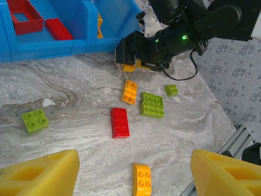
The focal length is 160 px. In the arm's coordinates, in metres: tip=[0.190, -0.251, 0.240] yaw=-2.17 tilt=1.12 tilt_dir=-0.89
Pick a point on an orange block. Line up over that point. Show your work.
Orange block: pixel (130, 92)
Going straight down, the gripper lands at: (63, 187)
Error right in the picture ≈ 0.104 m
Error up in the picture ≈ 0.211 m
Picture right, in the arm's axes = (cos(yaw), sin(yaw)) = (cos(-2.17), sin(-2.17)) = (-0.564, -0.826)
Picture up, in the arm's axes = (-sin(yaw), cos(yaw)) = (0.826, -0.564)
Move = error right × picture right + error up × picture up = 0.104 × (-0.564, -0.826) + 0.211 × (0.826, -0.564) = (0.116, -0.205) m
Goal = tip + move = (0.190, -0.251) + (0.116, -0.205) = (0.306, -0.456) m
Length of the move = √(0.116² + (-0.205)²) = 0.236 m
Already lined up (within 0.02 m)? 0.236 ≥ 0.02, so no
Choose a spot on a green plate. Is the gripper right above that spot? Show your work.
Green plate: pixel (152, 105)
Going straight down, the gripper lands at: (63, 187)
Error right in the picture ≈ 0.168 m
Error up in the picture ≈ 0.191 m
Picture right, in the arm's axes = (cos(yaw), sin(yaw)) = (cos(-2.17), sin(-2.17)) = (-0.564, -0.826)
Picture up, in the arm's axes = (-sin(yaw), cos(yaw)) = (0.826, -0.564)
Move = error right × picture right + error up × picture up = 0.168 × (-0.564, -0.826) + 0.191 × (0.826, -0.564) = (0.063, -0.246) m
Goal = tip + move = (0.190, -0.251) + (0.063, -0.246) = (0.253, -0.497) m
Length of the move = √(0.063² + (-0.246)²) = 0.254 m
Lined up (within 0.02 m)? 0.254 ≥ 0.02, so no
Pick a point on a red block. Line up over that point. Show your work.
Red block: pixel (120, 122)
Going straight down, the gripper lands at: (63, 187)
Error right in the picture ≈ 0.083 m
Error up in the picture ≈ 0.125 m
Picture right, in the arm's axes = (cos(yaw), sin(yaw)) = (cos(-2.17), sin(-2.17)) = (-0.564, -0.826)
Picture up, in the arm's axes = (-sin(yaw), cos(yaw)) = (0.826, -0.564)
Move = error right × picture right + error up × picture up = 0.083 × (-0.564, -0.826) + 0.125 × (0.826, -0.564) = (0.056, -0.139) m
Goal = tip + move = (0.190, -0.251) + (0.056, -0.139) = (0.246, -0.390) m
Length of the move = √(0.056² + (-0.139)²) = 0.150 m
Already lined up (within 0.02 m)? 0.150 ≥ 0.02, so no
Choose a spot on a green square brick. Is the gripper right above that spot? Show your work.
Green square brick: pixel (35, 121)
Going straight down, the gripper lands at: (63, 187)
Error right in the picture ≈ -0.070 m
Error up in the picture ≈ 0.090 m
Picture right, in the arm's axes = (cos(yaw), sin(yaw)) = (cos(-2.17), sin(-2.17)) = (-0.564, -0.826)
Picture up, in the arm's axes = (-sin(yaw), cos(yaw)) = (0.826, -0.564)
Move = error right × picture right + error up × picture up = -0.070 × (-0.564, -0.826) + 0.090 × (0.826, -0.564) = (0.114, 0.007) m
Goal = tip + move = (0.190, -0.251) + (0.114, 0.007) = (0.304, -0.244) m
Length of the move = √(0.114² + 0.007²) = 0.114 m
Lined up (within 0.02 m)? 0.114 ≥ 0.02, so no
